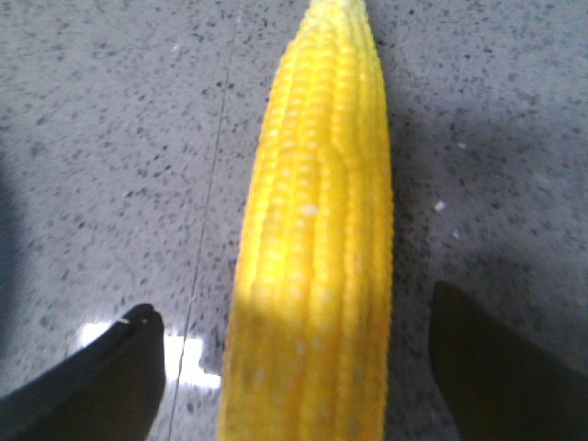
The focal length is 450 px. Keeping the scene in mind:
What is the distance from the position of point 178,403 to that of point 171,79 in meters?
0.127

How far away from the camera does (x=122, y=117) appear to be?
187mm

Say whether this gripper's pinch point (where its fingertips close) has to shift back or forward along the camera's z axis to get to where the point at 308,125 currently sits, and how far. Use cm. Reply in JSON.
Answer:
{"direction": "forward", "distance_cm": 1.8}

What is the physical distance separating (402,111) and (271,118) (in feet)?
0.197

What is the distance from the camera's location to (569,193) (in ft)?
0.551

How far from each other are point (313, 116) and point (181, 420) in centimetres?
12.0

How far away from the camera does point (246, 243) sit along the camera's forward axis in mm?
138

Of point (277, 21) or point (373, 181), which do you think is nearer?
point (373, 181)

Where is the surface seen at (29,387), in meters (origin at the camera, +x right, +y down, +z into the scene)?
(-0.045, 0.030, 0.078)

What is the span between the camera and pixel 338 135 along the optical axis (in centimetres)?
13.3

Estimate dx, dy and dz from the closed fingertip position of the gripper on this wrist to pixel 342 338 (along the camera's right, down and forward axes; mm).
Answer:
(11, 2, 4)

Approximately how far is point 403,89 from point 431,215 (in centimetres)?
5.1

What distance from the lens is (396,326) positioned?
166 mm

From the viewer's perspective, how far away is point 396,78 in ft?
0.590

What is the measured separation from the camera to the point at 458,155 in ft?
0.568

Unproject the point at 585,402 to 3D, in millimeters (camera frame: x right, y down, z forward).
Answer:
(44, 29, 68)

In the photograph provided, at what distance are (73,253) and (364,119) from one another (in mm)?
125

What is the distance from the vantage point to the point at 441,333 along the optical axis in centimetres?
11.1

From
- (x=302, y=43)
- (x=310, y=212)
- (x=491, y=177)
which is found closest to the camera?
(x=310, y=212)

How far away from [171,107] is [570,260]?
0.162 m

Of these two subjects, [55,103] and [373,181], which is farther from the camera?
[55,103]

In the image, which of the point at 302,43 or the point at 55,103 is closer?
the point at 302,43

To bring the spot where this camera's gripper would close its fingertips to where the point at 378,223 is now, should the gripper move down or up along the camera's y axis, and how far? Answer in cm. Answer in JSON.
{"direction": "up", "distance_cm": 2.8}

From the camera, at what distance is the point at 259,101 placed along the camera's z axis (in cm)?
18.3

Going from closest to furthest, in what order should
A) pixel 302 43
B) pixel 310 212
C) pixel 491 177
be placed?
1. pixel 310 212
2. pixel 302 43
3. pixel 491 177

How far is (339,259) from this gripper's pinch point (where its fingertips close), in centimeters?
2.3

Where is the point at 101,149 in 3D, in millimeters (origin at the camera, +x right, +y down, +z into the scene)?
(-77, -25, 185)
